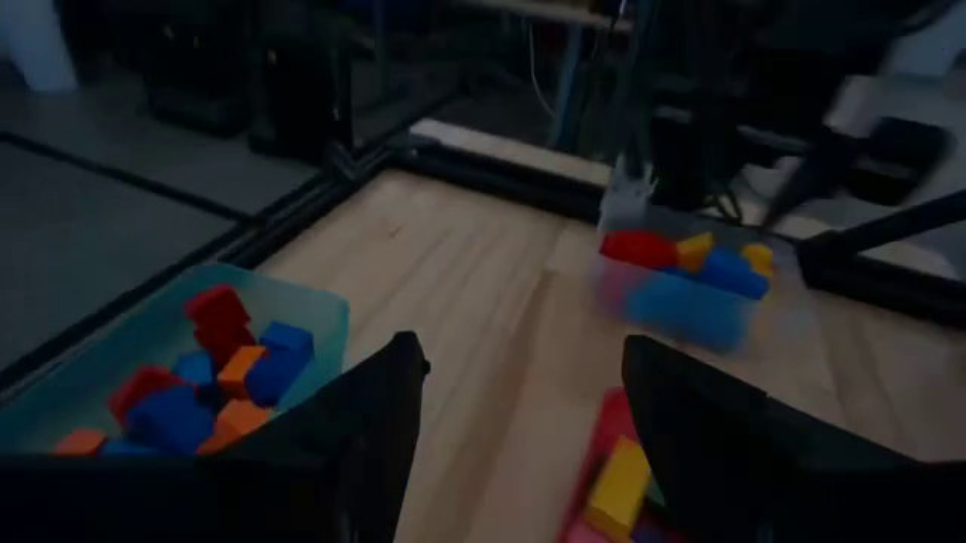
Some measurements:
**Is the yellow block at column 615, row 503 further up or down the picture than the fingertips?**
down

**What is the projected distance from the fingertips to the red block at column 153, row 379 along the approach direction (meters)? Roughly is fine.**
0.15 meters

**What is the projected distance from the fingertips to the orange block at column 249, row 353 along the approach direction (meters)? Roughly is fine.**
0.20 meters

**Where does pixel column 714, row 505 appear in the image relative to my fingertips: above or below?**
below

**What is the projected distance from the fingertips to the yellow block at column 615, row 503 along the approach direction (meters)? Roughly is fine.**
0.11 meters

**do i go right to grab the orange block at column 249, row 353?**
nope

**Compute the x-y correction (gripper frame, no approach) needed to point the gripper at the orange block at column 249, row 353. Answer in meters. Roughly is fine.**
0.17 meters to the left; 0.11 meters down

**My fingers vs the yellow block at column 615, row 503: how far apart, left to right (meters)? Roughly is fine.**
0.06 meters to the right

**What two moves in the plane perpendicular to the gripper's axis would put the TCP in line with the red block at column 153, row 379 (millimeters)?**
206 millimeters to the left; 98 millimeters down

